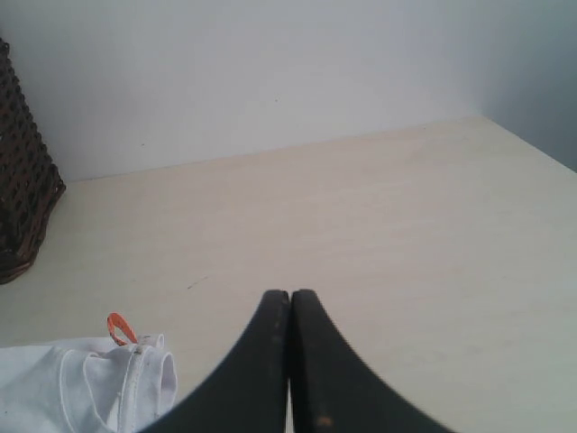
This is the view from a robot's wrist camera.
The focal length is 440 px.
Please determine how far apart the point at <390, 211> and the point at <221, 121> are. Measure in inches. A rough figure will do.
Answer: 11 inches
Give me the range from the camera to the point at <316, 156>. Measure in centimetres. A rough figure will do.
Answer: 67 centimetres
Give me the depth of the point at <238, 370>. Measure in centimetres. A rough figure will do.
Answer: 8 centimetres
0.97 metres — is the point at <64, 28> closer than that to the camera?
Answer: yes
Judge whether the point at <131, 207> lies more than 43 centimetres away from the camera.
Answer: yes
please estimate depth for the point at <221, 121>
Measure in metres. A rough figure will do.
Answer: 0.66 metres
